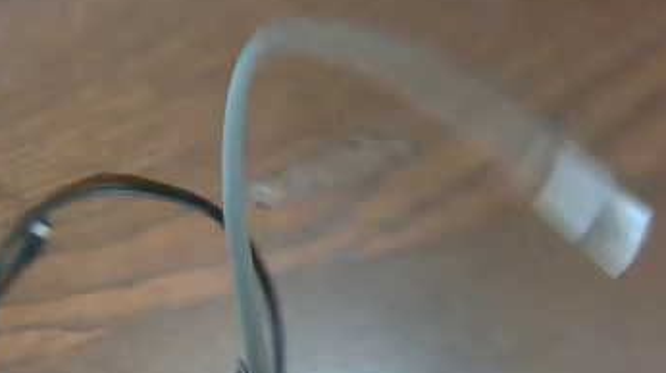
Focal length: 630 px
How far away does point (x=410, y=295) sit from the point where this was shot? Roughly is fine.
about 298 mm
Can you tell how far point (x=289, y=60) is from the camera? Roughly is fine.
about 310 mm
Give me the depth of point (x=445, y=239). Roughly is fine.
about 296 mm
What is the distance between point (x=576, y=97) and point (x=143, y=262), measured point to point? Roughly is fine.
about 221 mm
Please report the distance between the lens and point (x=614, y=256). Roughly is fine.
about 285 mm
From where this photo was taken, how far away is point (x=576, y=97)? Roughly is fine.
about 289 mm
